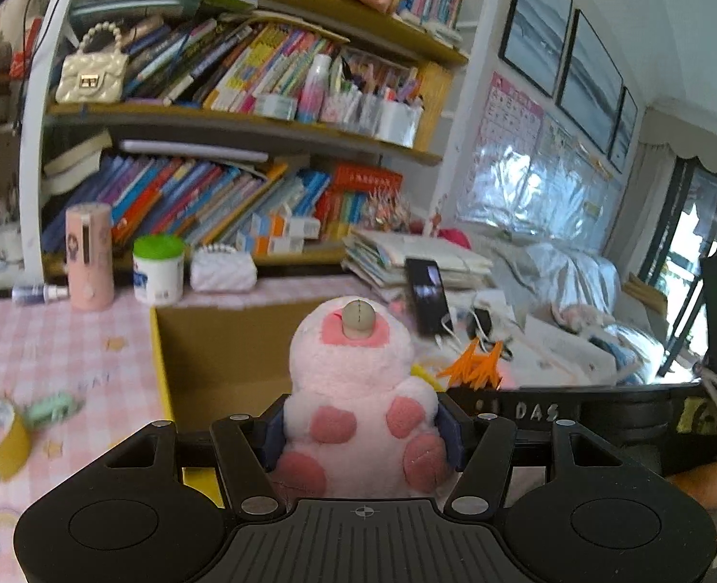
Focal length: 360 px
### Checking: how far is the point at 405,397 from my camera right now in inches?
about 4.5 inches

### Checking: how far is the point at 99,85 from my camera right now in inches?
about 15.3 inches

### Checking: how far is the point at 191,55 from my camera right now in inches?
about 20.0 inches

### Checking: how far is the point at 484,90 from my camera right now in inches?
about 47.9 inches

